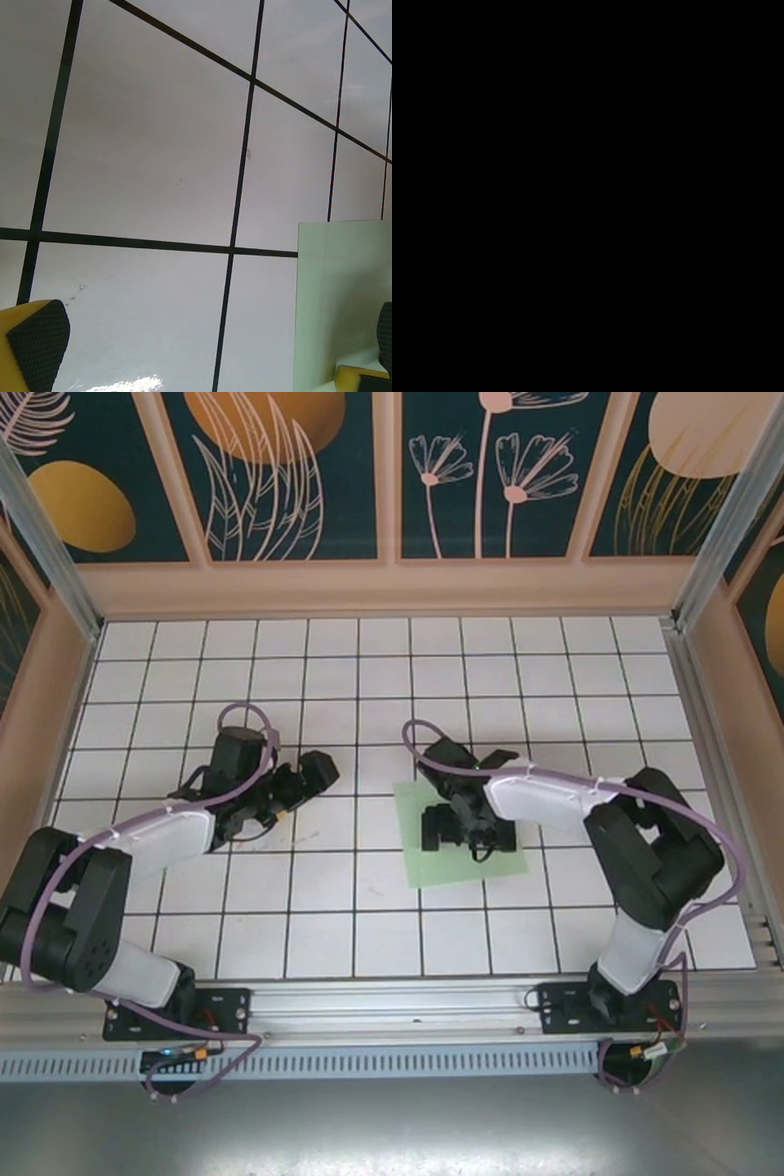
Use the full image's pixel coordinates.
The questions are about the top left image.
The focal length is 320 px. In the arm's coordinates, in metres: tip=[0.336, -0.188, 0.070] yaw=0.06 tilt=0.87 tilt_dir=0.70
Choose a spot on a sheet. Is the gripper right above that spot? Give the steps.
Sheet: pixel (350, 303)
Where the gripper would land: (124, 279)
Error right in the picture ≈ 0.204 m
Error up in the picture ≈ -0.053 m
Picture right, in the arm's axes = (cos(yaw), sin(yaw)) = (cos(0.06), sin(0.06)) = (0.998, 0.060)
Picture up, in the arm's axes = (-sin(yaw), cos(yaw)) = (-0.060, 0.998)
Move = error right × picture right + error up × picture up = 0.204 × (0.998, 0.060) + (-0.053) × (-0.060, 0.998) = (0.207, -0.041) m
Goal = tip + move = (0.336, -0.188) + (0.207, -0.041) = (0.543, -0.229) m
Length of the move = √(0.207² + (-0.041)²) = 0.211 m
Lined up (within 0.02 m)? 0.211 ≥ 0.02, so no
